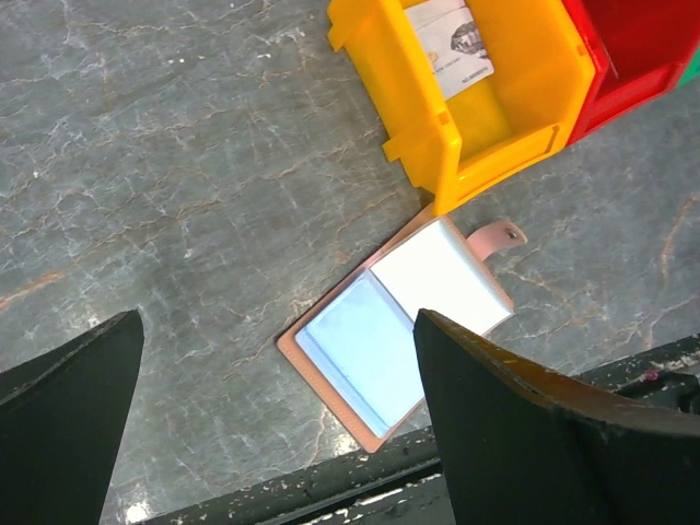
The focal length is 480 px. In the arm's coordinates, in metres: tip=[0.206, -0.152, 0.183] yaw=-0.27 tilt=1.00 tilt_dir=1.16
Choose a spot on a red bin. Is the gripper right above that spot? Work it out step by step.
Red bin: pixel (642, 35)
Where the gripper would land: (225, 318)
Offset right in the image ≈ 0.322 m
Offset up in the image ≈ 0.221 m
Image right, in the arm's axes = (cos(yaw), sin(yaw)) = (cos(-0.27), sin(-0.27)) = (0.964, -0.267)
Image up, in the arm's axes = (-sin(yaw), cos(yaw)) = (0.267, 0.964)
Move = offset right * image right + offset up * image up = 0.322 * (0.964, -0.267) + 0.221 * (0.267, 0.964) = (0.369, 0.127) m
New position = tip + move = (0.206, -0.152) + (0.369, 0.127) = (0.575, -0.025) m
Distance to move = sqrt(0.369^2 + 0.127^2) = 0.390 m
Lined up (within 0.02 m)? 0.390 >= 0.02, so no
